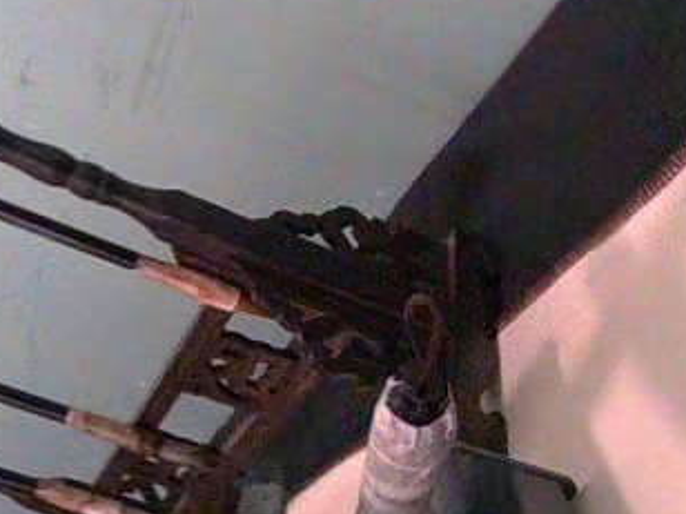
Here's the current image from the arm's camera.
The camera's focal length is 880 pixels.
The point at (308, 30) has a depth from the camera of 428 millimeters.
Between the point at (114, 292) and the point at (105, 81), the object deeper in the scene is the point at (114, 292).
The scene depth at the point at (586, 406) is 266 millimeters.
The point at (669, 308) is at a depth of 245 millimeters.
The point at (433, 23) and the point at (586, 406) sit about 220 millimeters from each other.
